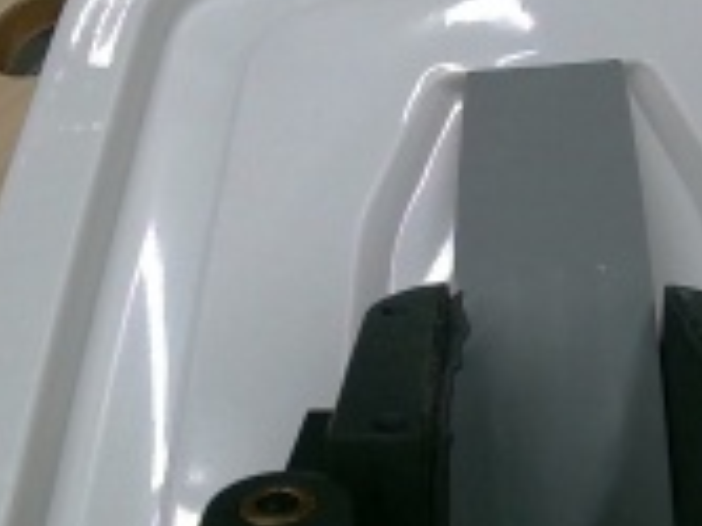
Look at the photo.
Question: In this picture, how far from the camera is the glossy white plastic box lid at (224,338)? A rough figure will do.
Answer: about 13 cm

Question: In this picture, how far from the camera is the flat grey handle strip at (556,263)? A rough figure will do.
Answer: about 10 cm

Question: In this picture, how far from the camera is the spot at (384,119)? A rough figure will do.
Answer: about 15 cm

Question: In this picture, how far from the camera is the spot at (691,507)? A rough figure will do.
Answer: about 8 cm

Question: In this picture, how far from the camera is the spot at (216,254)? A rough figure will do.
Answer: about 14 cm

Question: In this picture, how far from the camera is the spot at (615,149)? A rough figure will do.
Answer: about 11 cm

